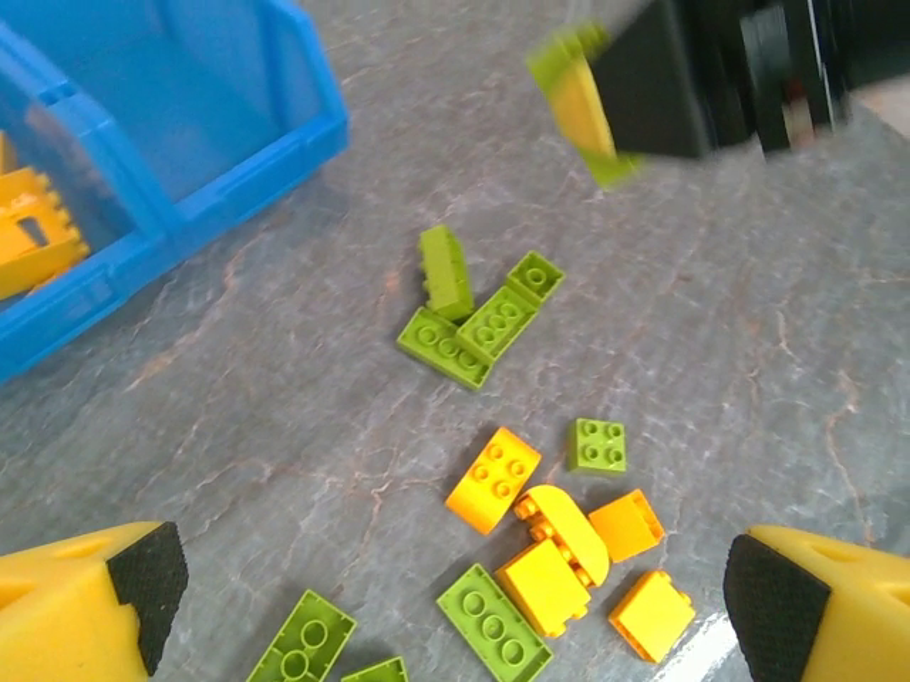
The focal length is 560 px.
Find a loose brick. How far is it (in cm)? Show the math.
Pixel: (548, 547)
Opposite edges: (521, 609), (572, 570)
Apparent size = sqrt((572 - 521)^2 + (609 - 570)^2) = 64 px
True size ≈ 3.5 cm
Distance from the camera = focal length * true size / apparent size = 560 * 3.5 / 64 = 30.6 cm
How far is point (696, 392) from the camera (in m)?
0.406
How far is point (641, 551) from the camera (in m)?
0.348
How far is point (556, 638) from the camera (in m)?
0.319
